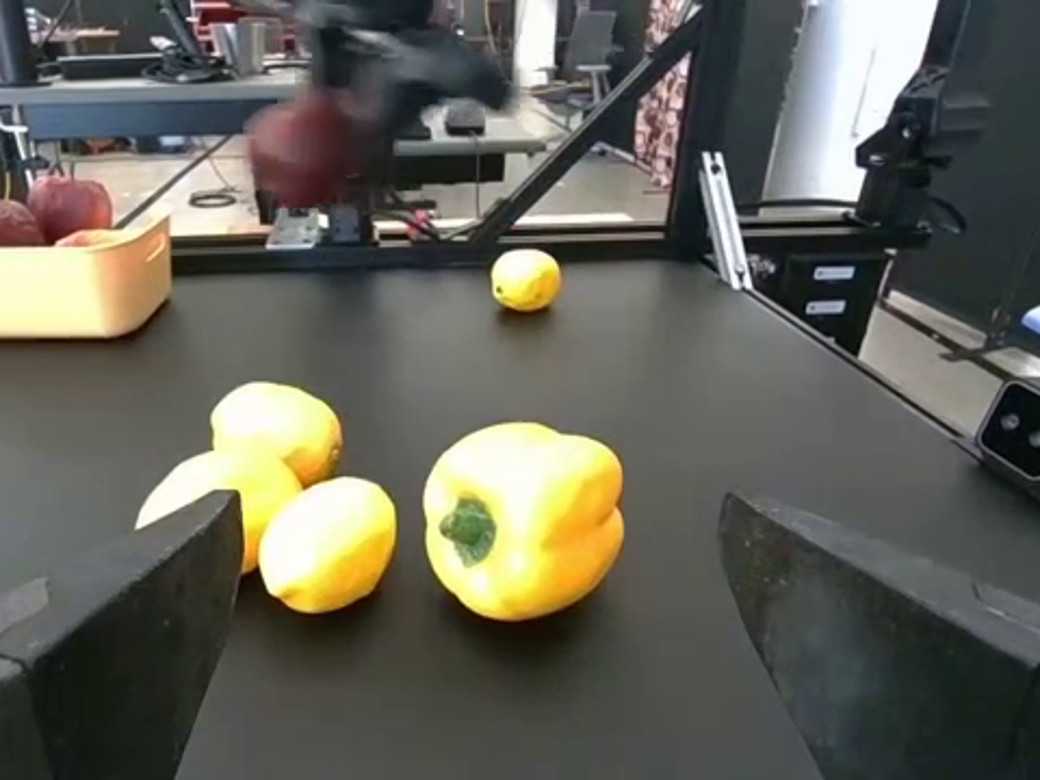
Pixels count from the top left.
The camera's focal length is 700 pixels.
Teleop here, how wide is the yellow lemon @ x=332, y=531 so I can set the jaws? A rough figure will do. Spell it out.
six centimetres
